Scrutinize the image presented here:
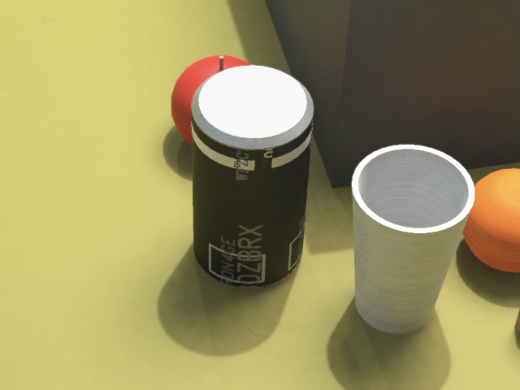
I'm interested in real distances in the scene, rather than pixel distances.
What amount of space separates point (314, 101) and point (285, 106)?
5.73 inches

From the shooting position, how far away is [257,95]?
680 mm

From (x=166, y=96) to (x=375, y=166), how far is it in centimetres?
21.8

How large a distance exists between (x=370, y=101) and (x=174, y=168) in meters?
0.139

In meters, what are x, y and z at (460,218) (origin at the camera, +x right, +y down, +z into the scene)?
(0.104, 0.012, 0.655)

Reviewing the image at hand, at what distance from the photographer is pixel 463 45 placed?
29.07 inches

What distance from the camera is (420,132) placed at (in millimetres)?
784

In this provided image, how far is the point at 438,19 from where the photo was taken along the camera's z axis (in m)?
0.720

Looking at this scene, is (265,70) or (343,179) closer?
(265,70)

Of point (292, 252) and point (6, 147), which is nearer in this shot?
point (292, 252)

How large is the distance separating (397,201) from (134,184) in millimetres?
180

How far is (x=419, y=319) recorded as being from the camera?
0.718 m

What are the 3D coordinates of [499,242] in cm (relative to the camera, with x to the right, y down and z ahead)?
(13.7, 2.7, 72.4)

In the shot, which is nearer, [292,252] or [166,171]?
[292,252]

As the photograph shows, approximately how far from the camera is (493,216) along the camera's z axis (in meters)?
0.724

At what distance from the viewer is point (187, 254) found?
0.761 m

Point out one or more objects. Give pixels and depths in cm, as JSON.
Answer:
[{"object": "can", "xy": [250, 175], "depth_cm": 67.1}]

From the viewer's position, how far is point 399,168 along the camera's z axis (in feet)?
2.293
